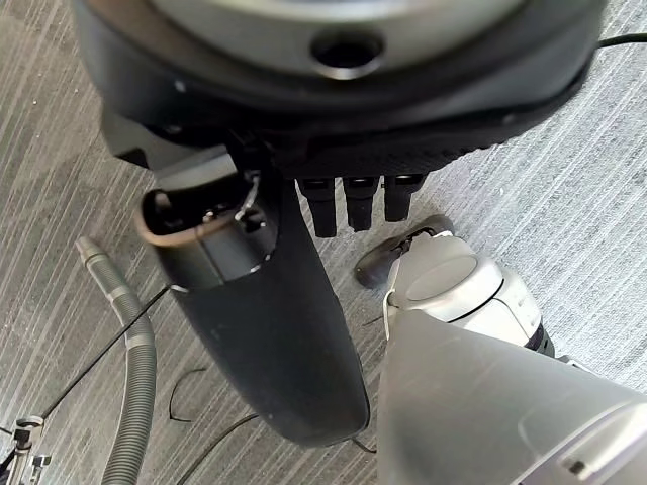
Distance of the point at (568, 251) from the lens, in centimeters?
The range from the camera to the point at (568, 251) is 53.3 centimeters.
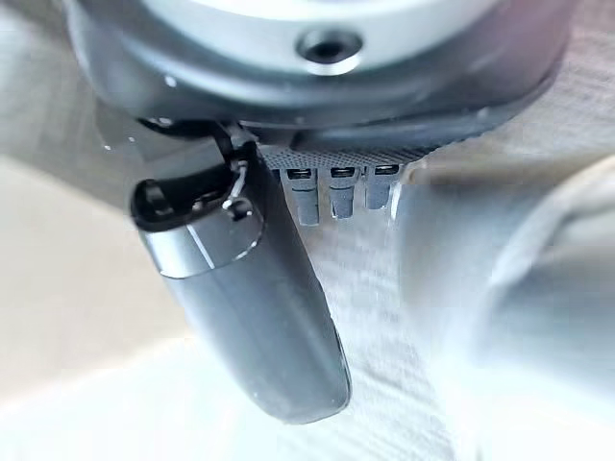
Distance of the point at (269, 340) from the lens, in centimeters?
The range from the camera to the point at (269, 340) is 7.5 centimeters.
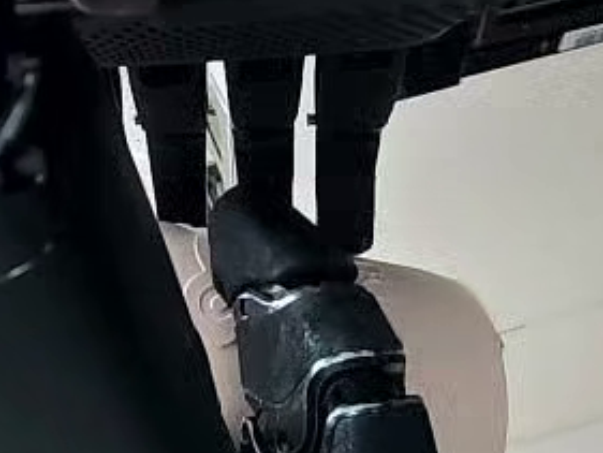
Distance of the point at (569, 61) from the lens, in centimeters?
The range from the camera to the point at (569, 61) is 50.6 centimeters.
